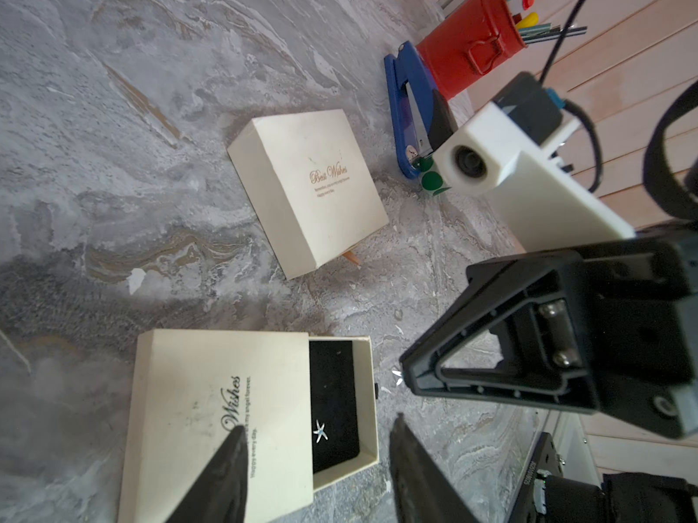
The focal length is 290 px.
the cream drawer-style jewelry box at [203, 407] distance from lens (metres): 0.115
proximity winner the closed cream box at [306, 189] vs the spot at [265, 74]: closed cream box at [306, 189]
the spot at [652, 170] vs the spot at [427, 461] nearer: spot at [427, 461]
the cream drawer-style jewelry box at [203, 407] → the closed cream box at [306, 189] length (metres): 0.126
viewer distance to the spot at [215, 109] (metres): 0.190
more distant: the spot at [224, 493] or the spot at [433, 443]: spot at [433, 443]
